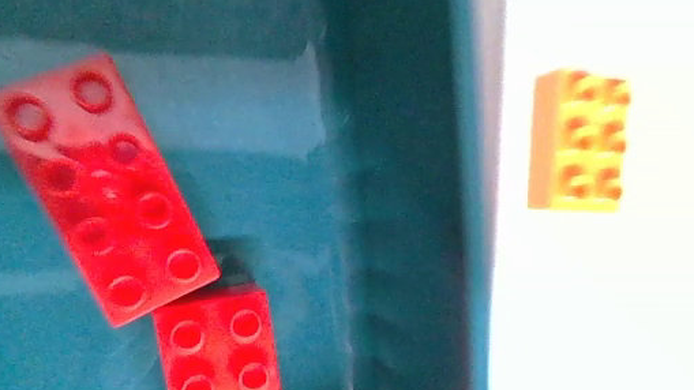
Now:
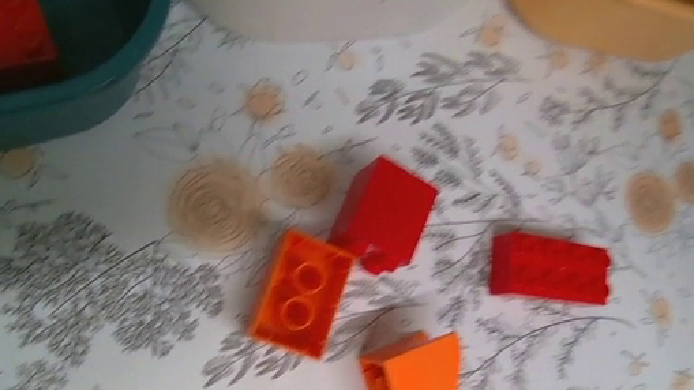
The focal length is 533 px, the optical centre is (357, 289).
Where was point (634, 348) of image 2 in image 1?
out of view
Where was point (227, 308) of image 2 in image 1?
out of view
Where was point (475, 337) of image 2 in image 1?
out of view
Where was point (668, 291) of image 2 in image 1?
out of view
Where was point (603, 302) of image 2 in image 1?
out of view
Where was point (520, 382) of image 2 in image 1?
out of view
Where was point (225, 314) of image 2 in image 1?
out of view
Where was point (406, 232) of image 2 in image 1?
out of view
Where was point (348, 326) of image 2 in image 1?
out of view
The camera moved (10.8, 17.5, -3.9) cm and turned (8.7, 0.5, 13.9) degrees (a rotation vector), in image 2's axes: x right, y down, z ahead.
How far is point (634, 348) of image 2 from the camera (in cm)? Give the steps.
Match in image 1: out of view, so can't triangulate
Depth by eye ~ 31.3 cm
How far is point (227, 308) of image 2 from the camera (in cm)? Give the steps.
Match in image 1: out of view, so can't triangulate
Depth by eye ~ 23.1 cm
